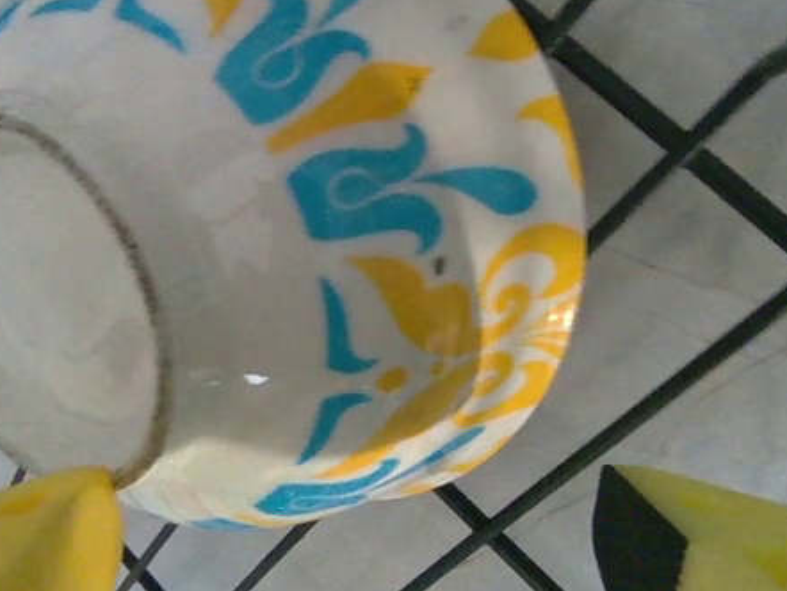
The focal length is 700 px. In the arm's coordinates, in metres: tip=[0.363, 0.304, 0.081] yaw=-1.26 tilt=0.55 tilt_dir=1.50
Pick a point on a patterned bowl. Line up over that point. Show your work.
Patterned bowl: pixel (244, 196)
Going straight down, the gripper lands at: (360, 503)
Gap right in the image ≈ -0.008 m
Gap up in the image ≈ 0.043 m
Image right, in the arm's axes = (cos(yaw), sin(yaw)) = (cos(-1.26), sin(-1.26)) = (0.306, -0.952)
Image up, in the arm's axes = (-sin(yaw), cos(yaw)) = (0.952, 0.306)
Move = gap right × image right + gap up × image up = -0.008 × (0.306, -0.952) + 0.043 × (0.952, 0.306) = (0.038, 0.021) m
Target = tip + move = (0.363, 0.304) + (0.038, 0.021) = (0.401, 0.325) m
Length of the move = √(0.038² + 0.021²) = 0.043 m
Already lined up (within 0.02 m)? 0.043 ≥ 0.02, so no
